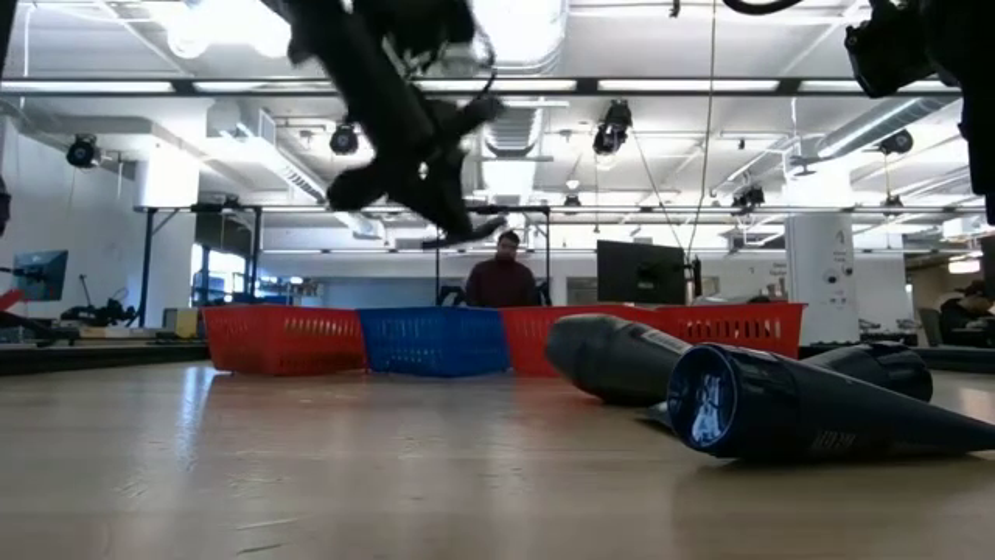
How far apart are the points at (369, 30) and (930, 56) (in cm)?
36.7
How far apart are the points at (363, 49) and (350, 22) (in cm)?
2.2
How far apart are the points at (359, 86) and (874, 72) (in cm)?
36.3
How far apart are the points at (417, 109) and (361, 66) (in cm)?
5.4
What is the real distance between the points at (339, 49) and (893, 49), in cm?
38.0
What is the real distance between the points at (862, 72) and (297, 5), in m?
0.419
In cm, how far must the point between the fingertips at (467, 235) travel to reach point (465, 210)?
2.3
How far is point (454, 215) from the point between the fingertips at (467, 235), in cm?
2.8
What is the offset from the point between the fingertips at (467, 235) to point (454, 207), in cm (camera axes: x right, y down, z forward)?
-0.9, -2.2, -2.4
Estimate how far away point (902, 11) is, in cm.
29.2
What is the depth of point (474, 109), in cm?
37.5
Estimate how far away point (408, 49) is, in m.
0.449
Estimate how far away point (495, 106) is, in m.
0.389
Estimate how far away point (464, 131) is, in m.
0.386
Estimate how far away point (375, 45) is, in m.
0.409
